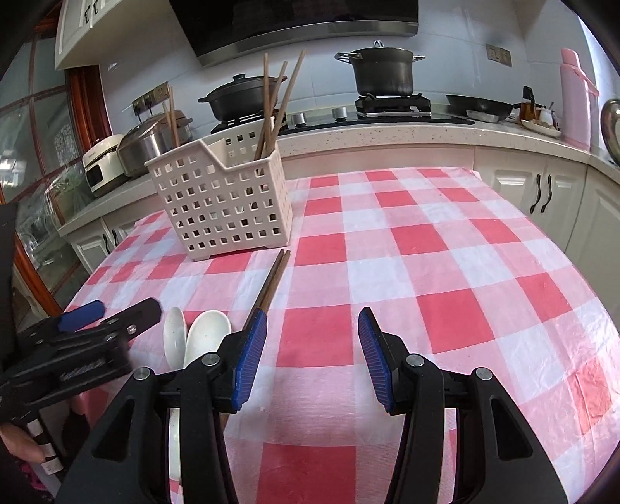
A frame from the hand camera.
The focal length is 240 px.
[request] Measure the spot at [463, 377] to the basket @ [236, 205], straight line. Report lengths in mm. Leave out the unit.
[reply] 253
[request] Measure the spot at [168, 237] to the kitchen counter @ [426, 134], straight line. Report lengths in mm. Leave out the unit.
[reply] 551
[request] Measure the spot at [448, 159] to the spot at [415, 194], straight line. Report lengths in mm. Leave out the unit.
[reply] 208
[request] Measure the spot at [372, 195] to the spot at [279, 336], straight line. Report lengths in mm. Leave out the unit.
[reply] 275
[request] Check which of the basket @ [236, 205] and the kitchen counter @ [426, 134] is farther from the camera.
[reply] kitchen counter
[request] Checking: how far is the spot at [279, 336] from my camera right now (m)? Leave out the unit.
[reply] 0.183
